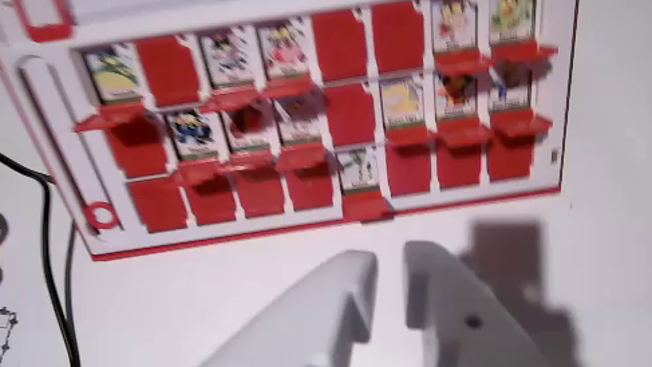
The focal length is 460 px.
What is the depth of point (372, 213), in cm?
29.1
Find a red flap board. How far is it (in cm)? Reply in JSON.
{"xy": [339, 32], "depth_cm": 24.4}
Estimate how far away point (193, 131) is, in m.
0.269
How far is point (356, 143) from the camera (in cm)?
27.5
